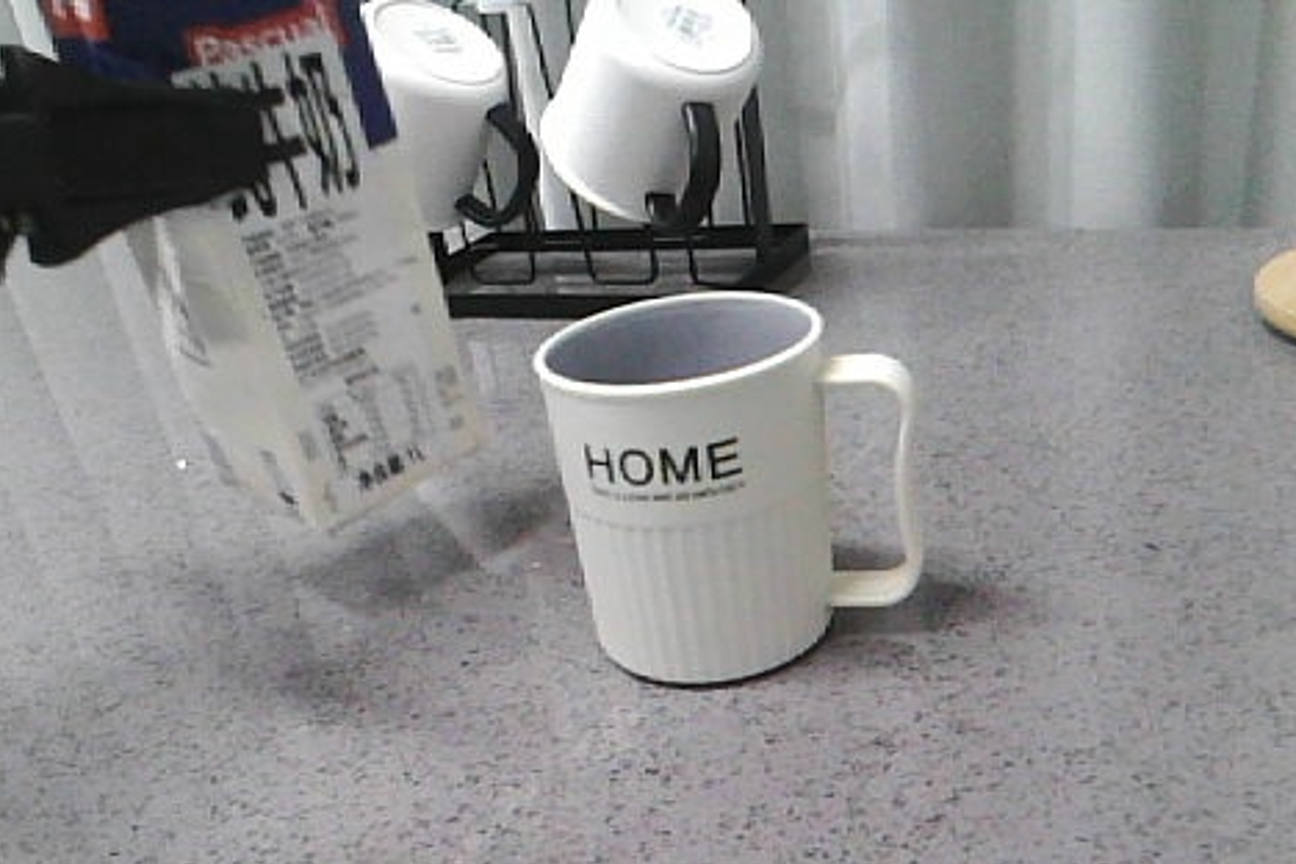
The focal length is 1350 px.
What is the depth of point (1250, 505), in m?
0.437
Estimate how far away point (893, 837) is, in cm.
32.3
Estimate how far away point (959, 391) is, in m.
0.558
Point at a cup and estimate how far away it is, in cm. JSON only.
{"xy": [699, 483], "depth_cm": 34.8}
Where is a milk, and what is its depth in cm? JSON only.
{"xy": [308, 333], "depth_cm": 41.9}
